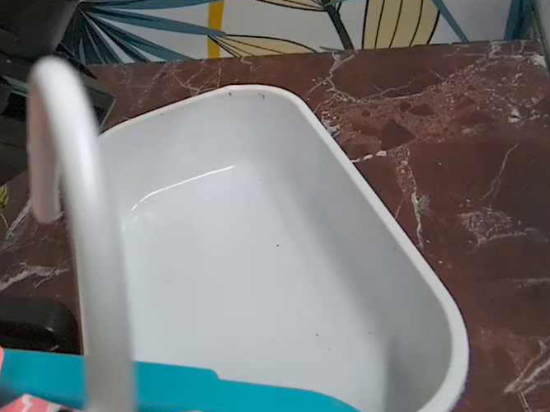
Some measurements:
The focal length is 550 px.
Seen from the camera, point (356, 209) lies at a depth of 34.6 cm.
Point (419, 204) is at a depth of 41.5 cm.
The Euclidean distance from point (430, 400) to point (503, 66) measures 31.5 cm.
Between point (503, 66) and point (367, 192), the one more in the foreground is point (367, 192).
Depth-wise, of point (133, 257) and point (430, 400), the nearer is point (430, 400).
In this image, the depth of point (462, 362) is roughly 26.5 cm.
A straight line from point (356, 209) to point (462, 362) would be 10.1 cm long.
